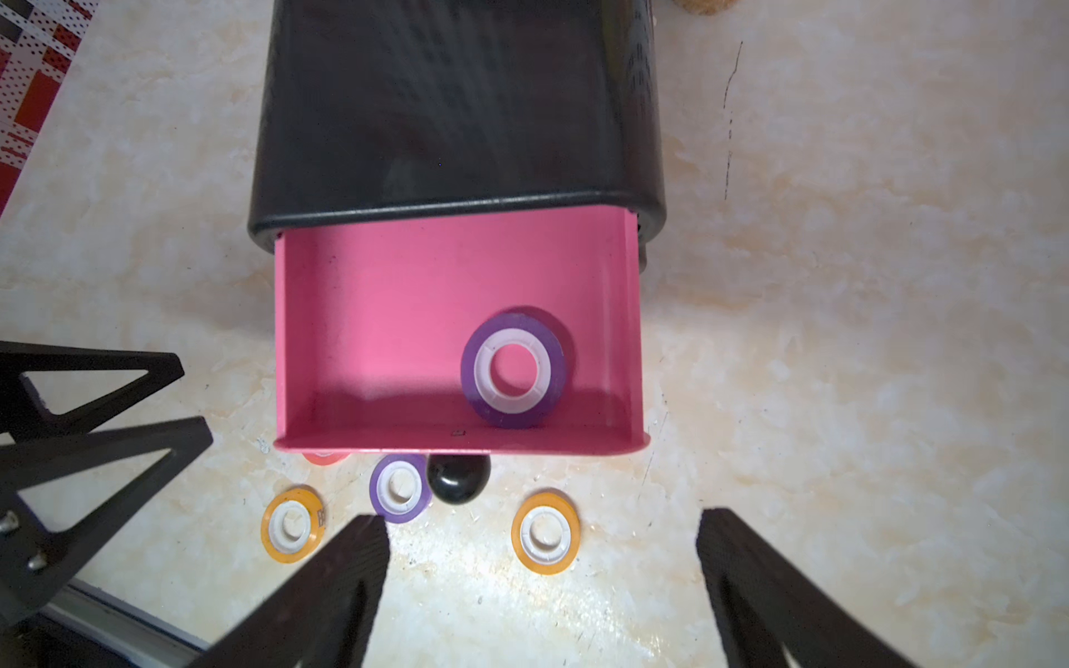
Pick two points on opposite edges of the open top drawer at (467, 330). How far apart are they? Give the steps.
Actual span ≈ 17.6 cm
Edges: (275, 331), (639, 330)
Span in the image = √((639 − 275)² + (331 − 330)²) = 364 px
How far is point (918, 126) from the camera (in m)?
0.319
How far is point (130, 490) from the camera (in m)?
0.177
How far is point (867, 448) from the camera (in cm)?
28.3
